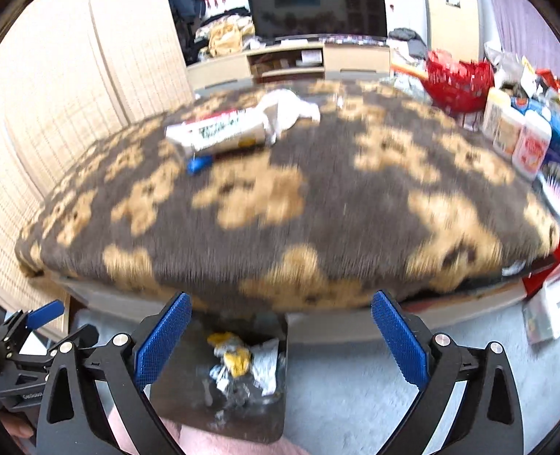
### What's the depth of the surface at 187,87 in this frame?
978 mm

### How far is the surface at 184,265 from where the picture was taken?
175 mm

### Which is closer: the surface at 257,376, the surface at 335,304?
the surface at 335,304

### Let me know the depth of the surface at 335,409.
352 mm

### Distance from camera: which is greater, the surface at 377,187 or the surface at 296,51?
the surface at 296,51

